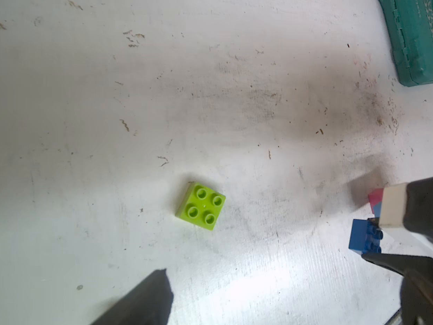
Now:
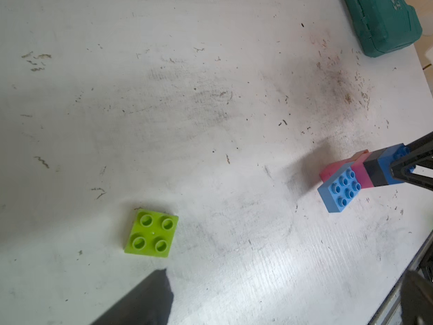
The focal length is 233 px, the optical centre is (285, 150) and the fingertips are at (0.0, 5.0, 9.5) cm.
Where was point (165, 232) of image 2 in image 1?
[214, 207]
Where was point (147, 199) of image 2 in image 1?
[199, 176]
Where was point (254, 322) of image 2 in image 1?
[271, 310]
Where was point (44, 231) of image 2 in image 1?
[117, 185]
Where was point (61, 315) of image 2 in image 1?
[119, 261]
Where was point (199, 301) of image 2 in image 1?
[228, 278]
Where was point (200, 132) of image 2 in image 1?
[250, 125]
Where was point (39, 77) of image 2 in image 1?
[133, 52]
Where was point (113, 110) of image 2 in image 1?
[184, 91]
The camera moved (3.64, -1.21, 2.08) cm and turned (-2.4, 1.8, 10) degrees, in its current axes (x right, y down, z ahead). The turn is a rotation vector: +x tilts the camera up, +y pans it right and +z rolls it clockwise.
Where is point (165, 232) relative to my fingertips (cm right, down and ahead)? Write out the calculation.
Same point in image 1: (214, 207)
Lens distortion: small
With the camera's turn undone = (214, 207) rotated by (2.4, -1.8, -10) degrees = (217, 209)
Shift in x = 217 − 165 = 52 px
Pixels from centre = 217 − 285 = -68 px
Depth = (focal length × move right − pixels from centre × move ahead) / shift = (233 × 3.64 − (-68) × 2.08) / 52 = (848.12 − (-141.44)) / 52 = 989.56 / 52 = 19.0 cm
Right of the camera ≈ -9.8 cm
Down from the camera ≈ 6.3 cm
From the fingertips = (right, down, depth) − fingertips = (-9.8, 6.3, 19.0) − (0.0, 5.0, 9.5) = (-9.8, 1.3, 9.5) cm
Would the fingertips close on that exact spot? no
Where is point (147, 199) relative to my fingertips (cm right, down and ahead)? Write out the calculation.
Same point in image 1: (199, 176)
Lens distortion: small
With the camera's turn undone = (199, 176) rotated by (2.4, -1.8, -10) degrees = (196, 182)
Shift in x = 196 − 147 = 49 px
Pixels from centre = 196 − 285 = -89 px
Depth = (focal length × move right − pixels from centre × move ahead) / shift = (233 × 3.64 − (-89) × 2.08) / 49 = (848.12 − (-185.12)) / 49 = 1033.24 / 49 = 21.1 cm
Right of the camera ≈ -12.5 cm
Down from the camera ≈ 4.1 cm
From the fingertips = (right, down, depth) − fingertips = (-12.5, 4.1, 21.1) − (0.0, 5.0, 9.5) = (-12.5, -0.9, 11.6) cm
Would the fingertips close on that exact spot? no
